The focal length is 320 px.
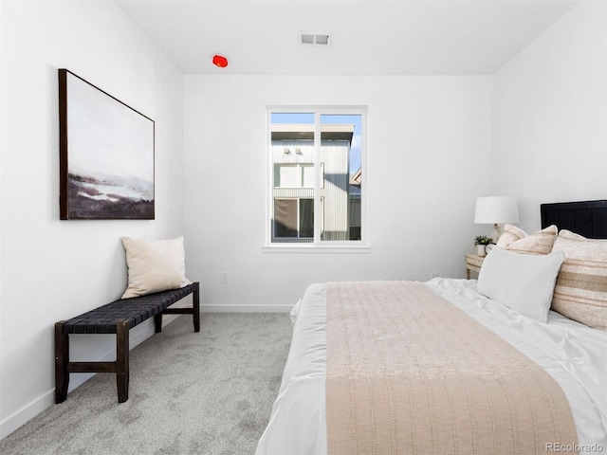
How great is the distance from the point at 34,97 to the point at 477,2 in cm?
300

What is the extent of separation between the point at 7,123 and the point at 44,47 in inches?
21.3

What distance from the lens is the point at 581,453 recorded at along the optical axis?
90 centimetres

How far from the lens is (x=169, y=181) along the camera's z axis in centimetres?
331

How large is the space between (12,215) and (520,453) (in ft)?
7.56

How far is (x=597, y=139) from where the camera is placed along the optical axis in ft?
7.31

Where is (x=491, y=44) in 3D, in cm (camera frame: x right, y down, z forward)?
(175, -170, 293)

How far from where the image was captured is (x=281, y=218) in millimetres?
3850

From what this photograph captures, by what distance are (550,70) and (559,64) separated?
0.10 metres

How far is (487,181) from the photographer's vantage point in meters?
3.59

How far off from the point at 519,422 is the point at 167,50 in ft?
12.2

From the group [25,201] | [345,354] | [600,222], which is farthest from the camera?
[600,222]

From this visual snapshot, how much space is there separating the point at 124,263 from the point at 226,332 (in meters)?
1.09

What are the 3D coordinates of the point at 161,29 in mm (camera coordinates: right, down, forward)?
(-1232, -1718, 2742)

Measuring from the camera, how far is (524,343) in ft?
4.09

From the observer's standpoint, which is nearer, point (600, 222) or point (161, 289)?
point (600, 222)

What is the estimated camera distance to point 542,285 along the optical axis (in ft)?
5.15

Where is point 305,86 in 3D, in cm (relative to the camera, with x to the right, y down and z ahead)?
(3, -160, 359)

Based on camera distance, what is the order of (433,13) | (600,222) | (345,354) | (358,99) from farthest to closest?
(358,99)
(433,13)
(600,222)
(345,354)

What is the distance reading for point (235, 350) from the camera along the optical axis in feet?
8.43

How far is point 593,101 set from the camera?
7.43 feet

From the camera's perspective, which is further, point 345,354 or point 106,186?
point 106,186

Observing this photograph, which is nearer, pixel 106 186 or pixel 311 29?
pixel 106 186
